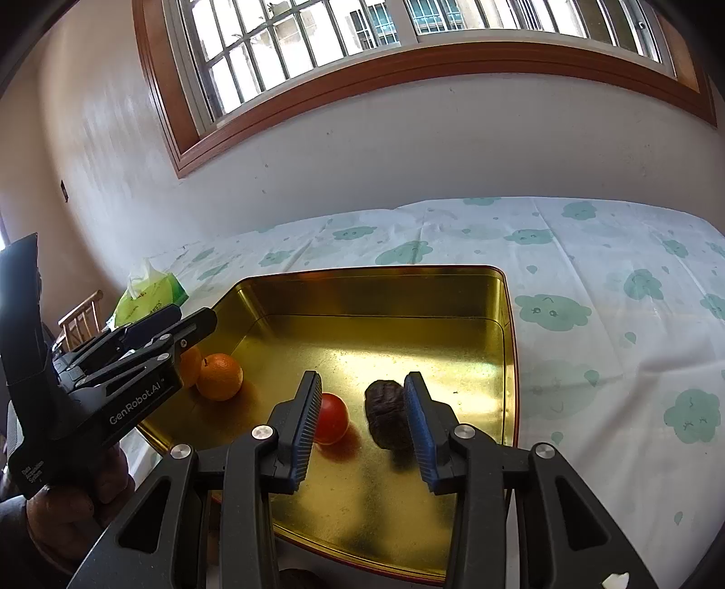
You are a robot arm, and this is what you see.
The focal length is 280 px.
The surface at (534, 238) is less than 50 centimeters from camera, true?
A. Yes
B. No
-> A. Yes
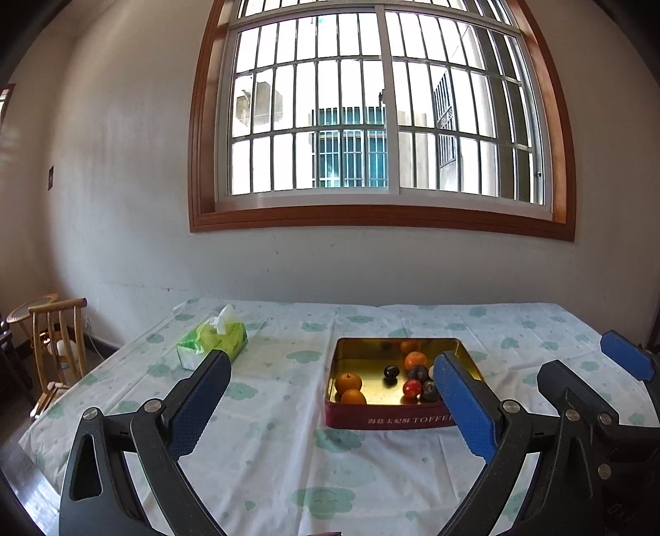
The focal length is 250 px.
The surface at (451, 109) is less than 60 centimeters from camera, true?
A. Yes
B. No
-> B. No
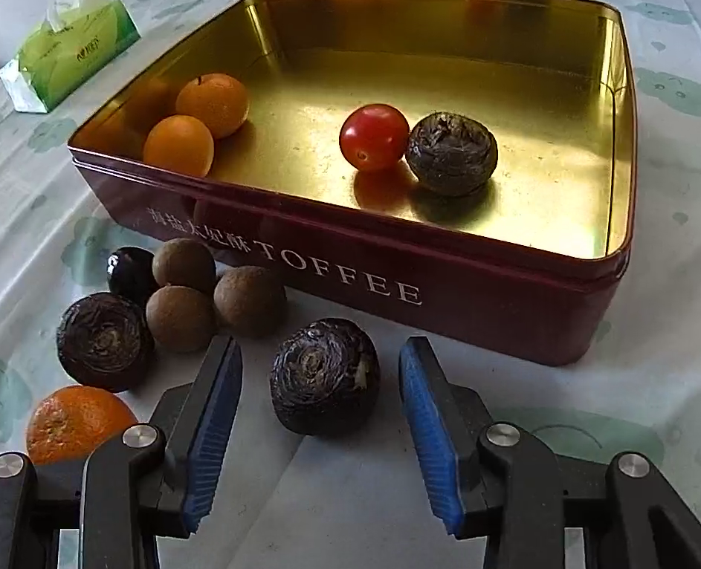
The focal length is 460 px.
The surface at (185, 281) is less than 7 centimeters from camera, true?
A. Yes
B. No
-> B. No
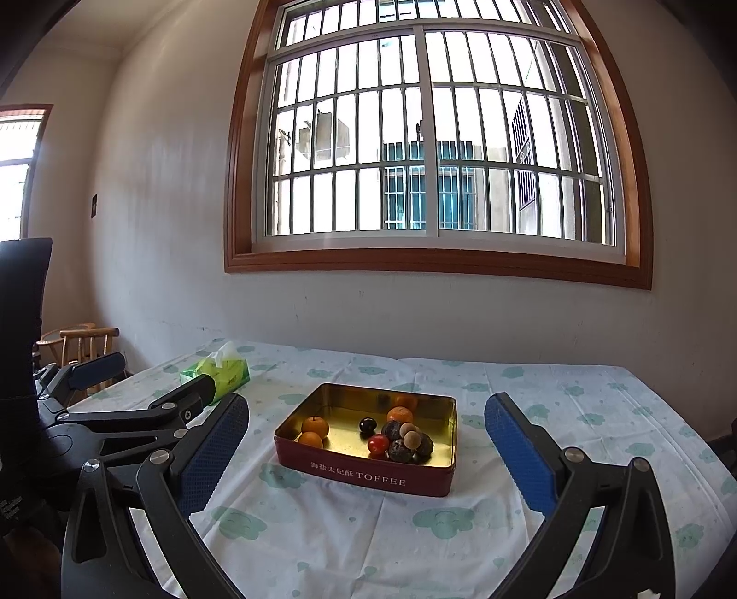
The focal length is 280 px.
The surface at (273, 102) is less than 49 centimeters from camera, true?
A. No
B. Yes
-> A. No
